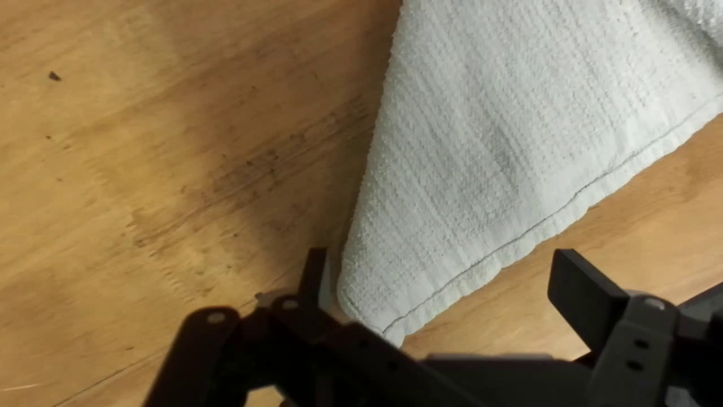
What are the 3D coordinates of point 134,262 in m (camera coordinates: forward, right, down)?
(0.213, -0.117, 0.029)

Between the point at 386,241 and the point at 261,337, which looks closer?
the point at 261,337

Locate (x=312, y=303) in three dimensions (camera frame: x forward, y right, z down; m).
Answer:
(0.116, -0.014, 0.027)

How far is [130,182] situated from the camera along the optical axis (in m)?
0.200

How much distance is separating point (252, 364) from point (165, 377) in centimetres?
2.9

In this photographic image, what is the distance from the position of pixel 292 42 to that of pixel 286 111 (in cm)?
3.2

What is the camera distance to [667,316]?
0.362 feet

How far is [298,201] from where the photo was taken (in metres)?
0.216

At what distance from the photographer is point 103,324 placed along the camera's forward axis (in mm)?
221

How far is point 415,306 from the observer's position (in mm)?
244

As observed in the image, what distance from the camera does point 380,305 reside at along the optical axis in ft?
0.757

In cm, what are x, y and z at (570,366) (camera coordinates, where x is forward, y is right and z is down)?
(9.4, 4.7, 3.7)

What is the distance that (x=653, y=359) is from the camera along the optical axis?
0.283 ft

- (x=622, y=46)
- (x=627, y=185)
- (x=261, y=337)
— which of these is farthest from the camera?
(x=627, y=185)

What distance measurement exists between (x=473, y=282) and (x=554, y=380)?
0.158 m

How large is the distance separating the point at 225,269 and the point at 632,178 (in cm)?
23.9

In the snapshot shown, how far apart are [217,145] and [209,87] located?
0.027m

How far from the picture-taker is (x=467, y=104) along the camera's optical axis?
204 mm

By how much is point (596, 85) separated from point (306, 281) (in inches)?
7.26

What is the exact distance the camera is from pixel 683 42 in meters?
0.215

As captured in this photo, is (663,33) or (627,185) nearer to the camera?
(663,33)

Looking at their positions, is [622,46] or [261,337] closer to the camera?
[261,337]

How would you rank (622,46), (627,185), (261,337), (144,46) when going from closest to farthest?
(261,337) < (144,46) < (622,46) < (627,185)
